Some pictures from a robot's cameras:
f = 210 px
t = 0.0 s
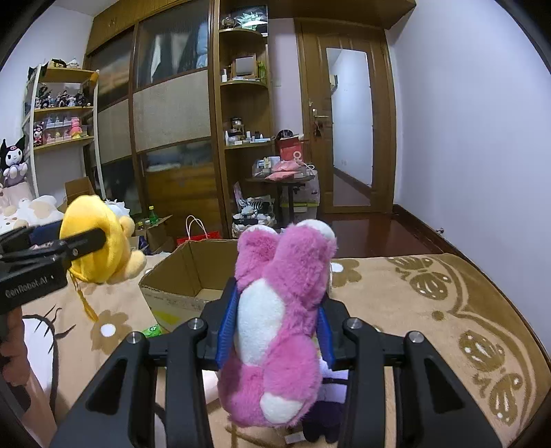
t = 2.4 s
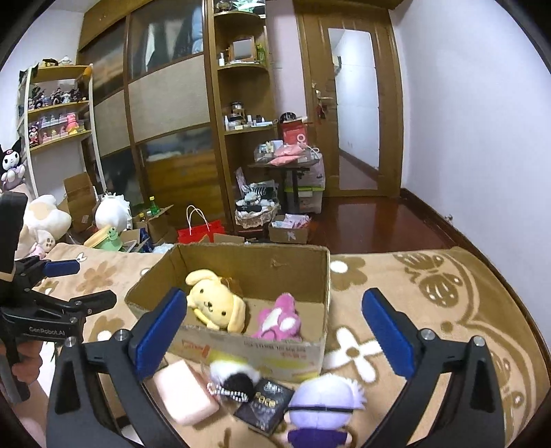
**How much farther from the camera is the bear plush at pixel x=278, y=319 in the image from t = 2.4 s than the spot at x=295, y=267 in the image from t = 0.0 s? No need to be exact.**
136 millimeters.

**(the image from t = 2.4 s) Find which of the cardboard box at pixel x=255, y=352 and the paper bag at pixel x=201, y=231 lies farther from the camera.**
The paper bag.

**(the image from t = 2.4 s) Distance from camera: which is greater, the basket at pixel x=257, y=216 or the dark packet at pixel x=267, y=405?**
The basket.

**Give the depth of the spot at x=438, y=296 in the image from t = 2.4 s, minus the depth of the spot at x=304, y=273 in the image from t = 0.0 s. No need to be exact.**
180 millimeters.

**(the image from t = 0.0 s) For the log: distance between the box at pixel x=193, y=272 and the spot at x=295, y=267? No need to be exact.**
Around 323 millimeters.

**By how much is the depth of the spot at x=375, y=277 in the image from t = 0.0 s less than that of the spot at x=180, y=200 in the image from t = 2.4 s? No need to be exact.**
1092 millimeters.

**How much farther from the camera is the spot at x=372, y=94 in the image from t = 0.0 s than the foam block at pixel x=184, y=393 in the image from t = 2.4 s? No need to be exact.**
1372 millimeters.

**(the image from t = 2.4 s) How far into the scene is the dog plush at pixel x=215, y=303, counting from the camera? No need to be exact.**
Around 279 millimeters.

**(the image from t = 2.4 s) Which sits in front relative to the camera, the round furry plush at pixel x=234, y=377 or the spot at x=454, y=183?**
The round furry plush at pixel x=234, y=377.

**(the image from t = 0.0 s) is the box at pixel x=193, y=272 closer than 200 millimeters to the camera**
No.

